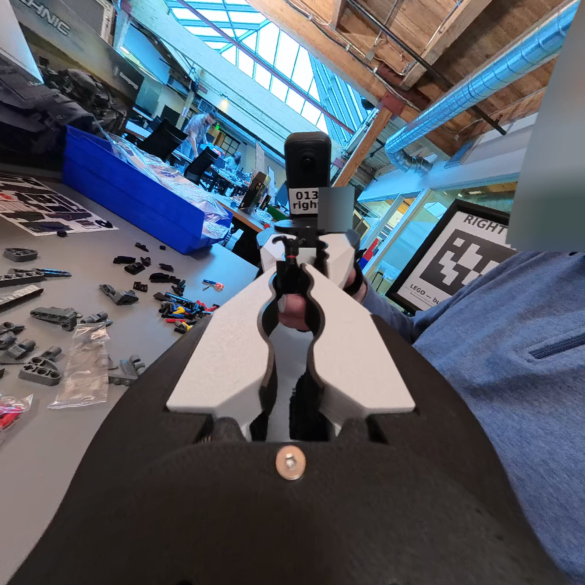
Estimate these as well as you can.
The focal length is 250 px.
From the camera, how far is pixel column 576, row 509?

13.5 centimetres.

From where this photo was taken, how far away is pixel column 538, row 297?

24.1 centimetres.

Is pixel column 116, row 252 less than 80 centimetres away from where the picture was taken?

Yes.

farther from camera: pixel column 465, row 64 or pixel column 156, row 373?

Pixel column 465, row 64.

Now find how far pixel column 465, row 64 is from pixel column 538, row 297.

431.3 centimetres.

